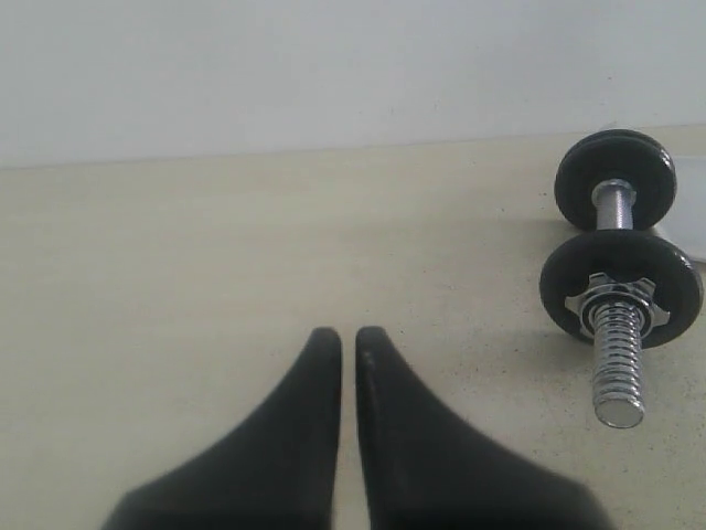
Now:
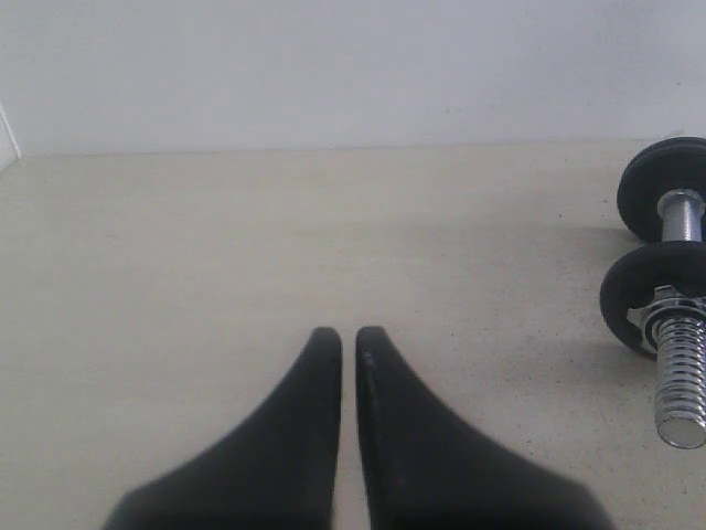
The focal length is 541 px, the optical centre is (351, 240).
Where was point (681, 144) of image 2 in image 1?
[613, 135]
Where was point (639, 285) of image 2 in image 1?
[575, 273]
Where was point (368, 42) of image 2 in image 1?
[310, 43]
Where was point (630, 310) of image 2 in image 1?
[567, 298]
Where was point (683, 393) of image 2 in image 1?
[617, 375]
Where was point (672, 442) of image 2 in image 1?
[609, 423]
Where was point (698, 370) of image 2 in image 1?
[631, 352]
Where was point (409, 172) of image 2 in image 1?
[356, 172]
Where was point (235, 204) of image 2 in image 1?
[179, 211]
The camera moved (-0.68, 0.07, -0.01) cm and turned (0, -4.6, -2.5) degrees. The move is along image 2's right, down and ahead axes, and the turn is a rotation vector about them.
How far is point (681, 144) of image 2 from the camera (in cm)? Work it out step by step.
In image 1: (613, 135)
Lens distortion: small
With the camera's turn undone = (613, 135) rotated by (0, 4.6, 2.5) degrees = (674, 143)
Disparity in x = 674 - 681 = -7 px, too small to triangulate
Estimated depth ≈ 41.5 cm
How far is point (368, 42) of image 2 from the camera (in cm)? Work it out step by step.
In image 1: (310, 43)
Lens distortion: small
With the camera's turn undone = (310, 43) rotated by (0, 4.6, 2.5) degrees = (362, 43)
Disparity in x = 362 - 368 = -6 px, too small to triangulate
Estimated depth ≈ 59.2 cm
